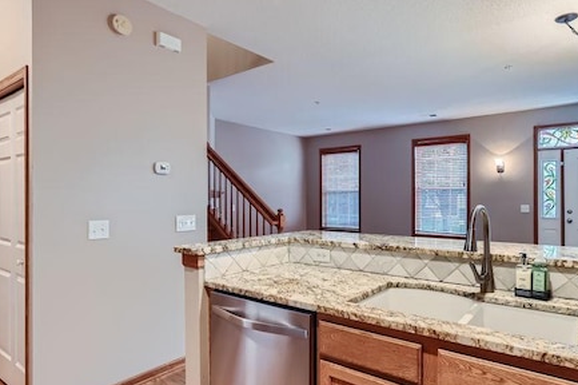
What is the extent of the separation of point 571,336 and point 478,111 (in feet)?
17.8

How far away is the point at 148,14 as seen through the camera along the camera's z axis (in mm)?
2915

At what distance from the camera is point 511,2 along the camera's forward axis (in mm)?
2728

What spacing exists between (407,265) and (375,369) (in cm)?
70

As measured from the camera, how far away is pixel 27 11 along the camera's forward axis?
8.01ft

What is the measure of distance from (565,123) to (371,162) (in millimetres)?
3248

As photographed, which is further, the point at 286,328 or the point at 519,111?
the point at 519,111

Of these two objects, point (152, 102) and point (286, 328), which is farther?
point (152, 102)

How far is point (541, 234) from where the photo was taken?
18.9 ft

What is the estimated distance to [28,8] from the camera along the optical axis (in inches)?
95.5

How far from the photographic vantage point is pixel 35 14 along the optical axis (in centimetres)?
240

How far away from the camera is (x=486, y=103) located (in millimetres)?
5560

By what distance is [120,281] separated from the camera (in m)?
2.72

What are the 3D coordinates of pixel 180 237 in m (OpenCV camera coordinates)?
(-0.81, 0.35, 3.07)

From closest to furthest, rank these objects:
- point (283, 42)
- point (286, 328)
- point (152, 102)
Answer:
1. point (286, 328)
2. point (152, 102)
3. point (283, 42)

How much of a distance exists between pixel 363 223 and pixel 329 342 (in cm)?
646

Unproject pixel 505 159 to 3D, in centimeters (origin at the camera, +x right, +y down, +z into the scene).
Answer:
(348, -52, 614)

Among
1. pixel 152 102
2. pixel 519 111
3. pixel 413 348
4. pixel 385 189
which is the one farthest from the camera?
pixel 385 189

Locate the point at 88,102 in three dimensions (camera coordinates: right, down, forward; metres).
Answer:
(-1.22, -0.55, 2.59)

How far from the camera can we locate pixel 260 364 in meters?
1.67

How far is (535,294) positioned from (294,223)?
22.3 ft

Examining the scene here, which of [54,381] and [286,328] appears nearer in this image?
[286,328]

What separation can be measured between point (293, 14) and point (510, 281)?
2.39 m
